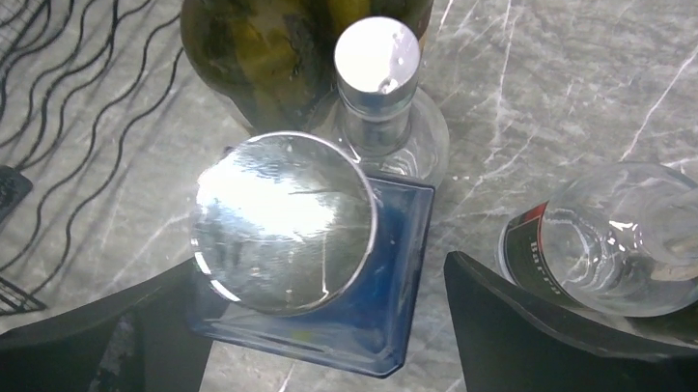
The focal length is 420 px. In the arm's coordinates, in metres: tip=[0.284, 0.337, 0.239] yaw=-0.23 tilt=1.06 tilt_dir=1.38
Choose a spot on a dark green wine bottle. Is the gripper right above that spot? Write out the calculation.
Dark green wine bottle: pixel (255, 42)
Where the gripper would land: (333, 258)
Offset right in the image ≈ -0.042 m
Offset up in the image ≈ 0.105 m
Image right, in the arm's axes = (cos(yaw), sin(yaw)) = (cos(-0.23), sin(-0.23)) = (0.974, -0.228)
Image up, in the arm's axes = (-sin(yaw), cos(yaw)) = (0.228, 0.974)
Move = offset right × image right + offset up × image up = -0.042 × (0.974, -0.228) + 0.105 × (0.228, 0.974) = (-0.017, 0.112) m
New position = tip + move = (0.284, 0.337) + (-0.017, 0.112) = (0.267, 0.449) m
Length of the move = √((-0.017)² + 0.112²) = 0.113 m
Lined up (within 0.02 m)? 0.113 ≥ 0.02, so no
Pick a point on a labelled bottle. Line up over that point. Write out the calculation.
Labelled bottle: pixel (616, 250)
Where the gripper would land: (333, 258)
Offset right in the image ≈ 0.149 m
Offset up in the image ≈ 0.010 m
Image right, in the arm's axes = (cos(yaw), sin(yaw)) = (cos(-0.23), sin(-0.23)) = (0.974, -0.228)
Image up, in the arm's axes = (-sin(yaw), cos(yaw)) = (0.228, 0.974)
Move = offset right × image right + offset up × image up = 0.149 × (0.974, -0.228) + 0.010 × (0.228, 0.974) = (0.147, -0.024) m
New position = tip + move = (0.284, 0.337) + (0.147, -0.024) = (0.431, 0.313) m
Length of the move = √(0.147² + (-0.024)²) = 0.149 m
Lined up to begin with (within 0.02 m)? 0.149 ≥ 0.02, so no
